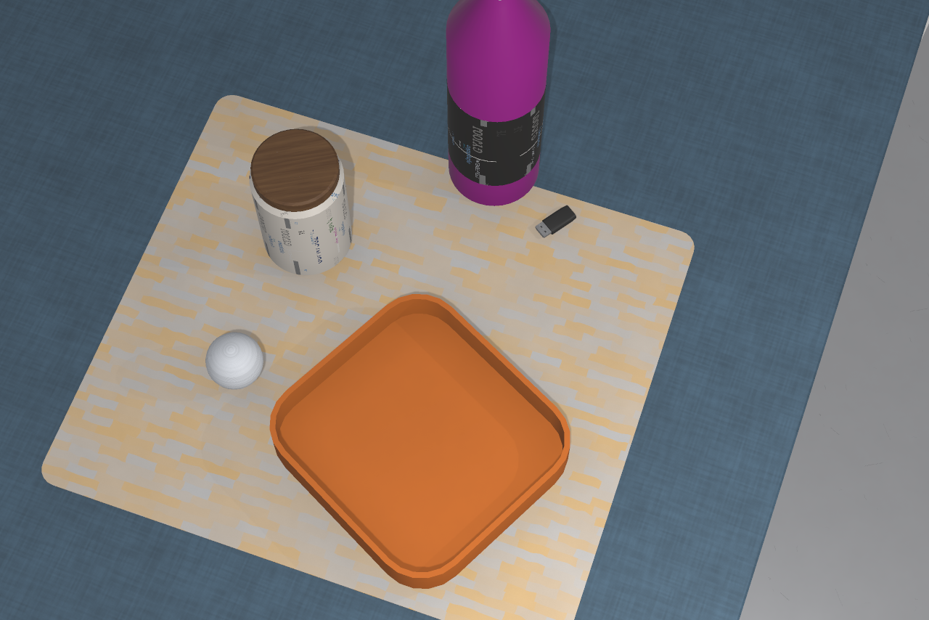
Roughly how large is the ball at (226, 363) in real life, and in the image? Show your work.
Physical size ≈ 5.1 cm
Endpoints: (208, 373), (260, 348)
Size in pixels = √((260 - 208)² + (373 - 348)²) = 58 px
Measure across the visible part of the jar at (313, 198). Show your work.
Physical size ≈ 8.2 cm
Endpoints: (256, 213), (346, 190)
Size in pixels = √((346 - 256)² + (213 - 190)²) = 93 px
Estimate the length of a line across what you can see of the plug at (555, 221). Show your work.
Physical size ≈ 3.8 cm
Endpoints: (539, 232), (572, 211)
Size in pixels = √((572 - 539)² + (232 - 211)²) = 39 px
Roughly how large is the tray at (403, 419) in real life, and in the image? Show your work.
Physical size ≈ 22.4 cm
Endpoints: (336, 348), (506, 527)
Size in pixels = √((506 - 336)² + (527 - 348)²) = 247 px
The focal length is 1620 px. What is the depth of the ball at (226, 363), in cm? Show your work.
Depth = focal length · physical size / size in pixels = 1620 · 5.1 / 58 = 142.4 cm
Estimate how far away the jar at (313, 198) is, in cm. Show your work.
Depth = focal length · physical size / size in pixels = 1620 · 8.2 / 93 = 142.8 cm
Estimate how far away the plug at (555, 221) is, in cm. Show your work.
Depth = focal length · physical size / size in pixels = 1620 · 3.8 / 39 = 157.8 cm
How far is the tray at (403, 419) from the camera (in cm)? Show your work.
Depth = focal length · physical size / size in pixels = 1620 · 22.4 / 247 = 146.9 cm
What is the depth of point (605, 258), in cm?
153.5
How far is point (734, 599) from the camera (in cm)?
140.0
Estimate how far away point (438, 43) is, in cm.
163.6
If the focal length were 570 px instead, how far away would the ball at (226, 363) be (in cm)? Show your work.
Depth = focal length · physical size / size in pixels = 570 · 5.1 / 58 = 50.1 cm
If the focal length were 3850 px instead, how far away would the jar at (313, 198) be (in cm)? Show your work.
Depth = focal length · physical size / size in pixels = 3850 · 8.2 / 93 = 339.5 cm
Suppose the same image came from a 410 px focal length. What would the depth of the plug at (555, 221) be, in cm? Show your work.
Depth = focal length · physical size / size in pixels = 410 · 3.8 / 39 = 39.9 cm
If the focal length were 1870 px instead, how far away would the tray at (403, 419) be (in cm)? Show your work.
Depth = focal length · physical size / size in pixels = 1870 · 22.4 / 247 = 169.6 cm
